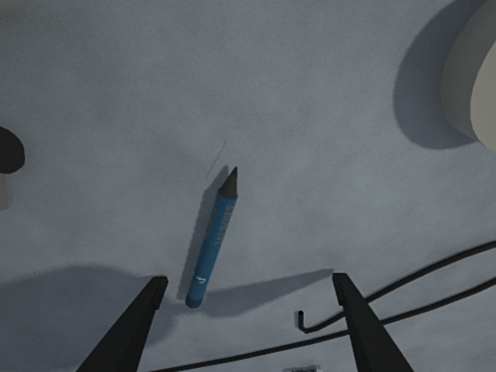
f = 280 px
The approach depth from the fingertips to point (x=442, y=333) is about 1.0 cm.
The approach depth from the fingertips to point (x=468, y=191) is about 0.6 cm.
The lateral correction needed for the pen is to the left.
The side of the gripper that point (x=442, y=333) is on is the right.
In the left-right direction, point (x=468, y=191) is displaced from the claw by 11.0 cm to the right.
